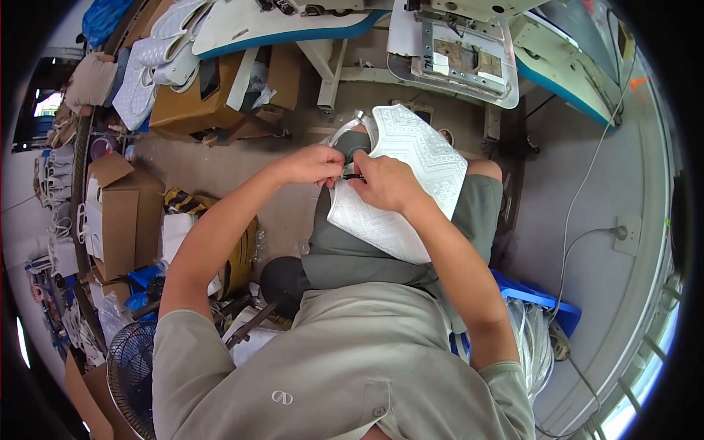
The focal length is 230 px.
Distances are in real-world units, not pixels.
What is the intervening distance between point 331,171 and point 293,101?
27.55 inches

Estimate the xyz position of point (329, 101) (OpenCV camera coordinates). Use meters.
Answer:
(-0.059, -0.546, 0.880)

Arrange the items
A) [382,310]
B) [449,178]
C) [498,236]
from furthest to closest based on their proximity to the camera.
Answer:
[498,236]
[449,178]
[382,310]

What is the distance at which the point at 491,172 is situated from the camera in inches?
18.43

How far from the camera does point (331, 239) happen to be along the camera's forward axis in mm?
450

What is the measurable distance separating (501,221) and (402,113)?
783mm

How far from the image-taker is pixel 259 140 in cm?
114.4

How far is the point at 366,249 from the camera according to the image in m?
0.439

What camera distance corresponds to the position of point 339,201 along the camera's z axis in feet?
1.382

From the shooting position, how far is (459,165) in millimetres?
473

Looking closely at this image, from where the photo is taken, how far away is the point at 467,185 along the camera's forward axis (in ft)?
1.504

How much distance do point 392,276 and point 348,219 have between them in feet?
0.440

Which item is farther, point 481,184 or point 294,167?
point 481,184

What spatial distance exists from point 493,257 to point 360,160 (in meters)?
0.788

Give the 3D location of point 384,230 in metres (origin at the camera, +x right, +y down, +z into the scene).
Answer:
(0.077, 0.007, 0.420)

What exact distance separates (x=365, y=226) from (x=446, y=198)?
0.603 feet

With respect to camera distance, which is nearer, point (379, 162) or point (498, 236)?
point (379, 162)

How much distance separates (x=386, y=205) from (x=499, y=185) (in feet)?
1.090

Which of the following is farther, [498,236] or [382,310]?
[498,236]

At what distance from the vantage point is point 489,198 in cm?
43.1

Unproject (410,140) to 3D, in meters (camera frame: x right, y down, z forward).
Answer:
(0.148, -0.192, 0.464)

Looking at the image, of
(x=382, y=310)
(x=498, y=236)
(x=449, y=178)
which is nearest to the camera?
(x=382, y=310)

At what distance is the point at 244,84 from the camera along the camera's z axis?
551 mm
